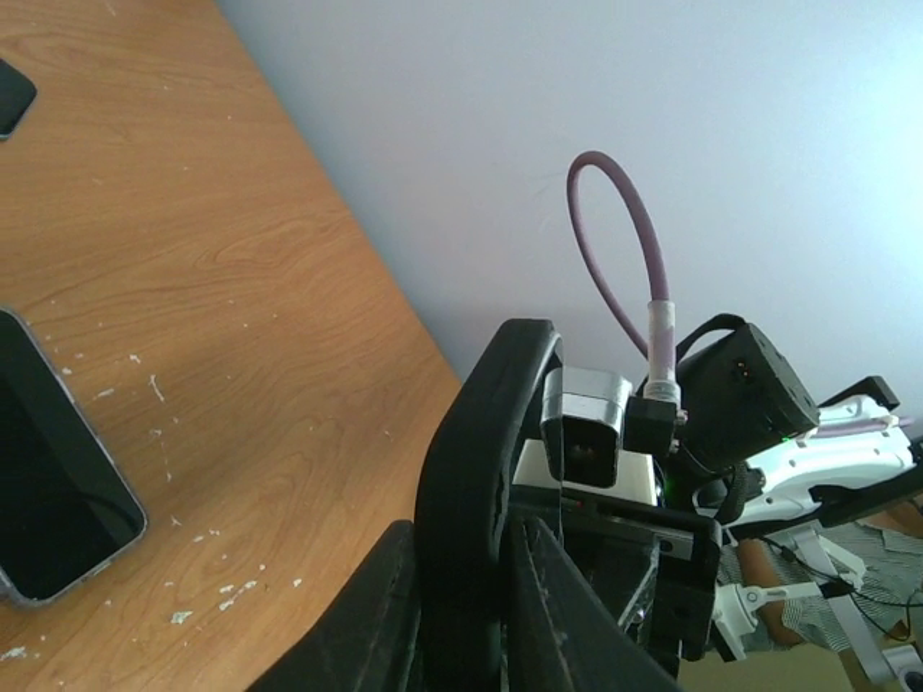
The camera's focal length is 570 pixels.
**Please find the distance between the phone at pixel (x=72, y=512) and the gripper's fingertips.**
27.9 cm.

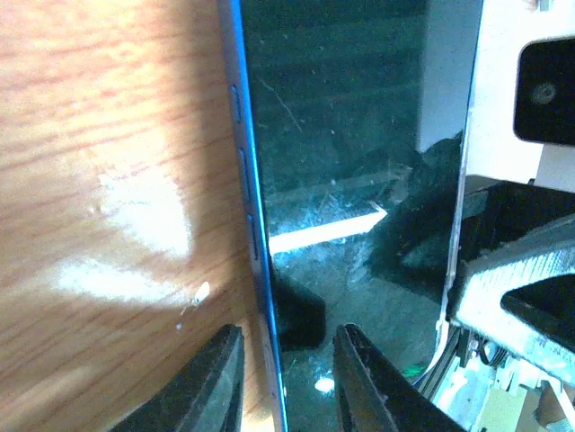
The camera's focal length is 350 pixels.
**Please find the distance between the phone at pixel (x=350, y=90) and the gripper's fingertips.**
6.7 cm.

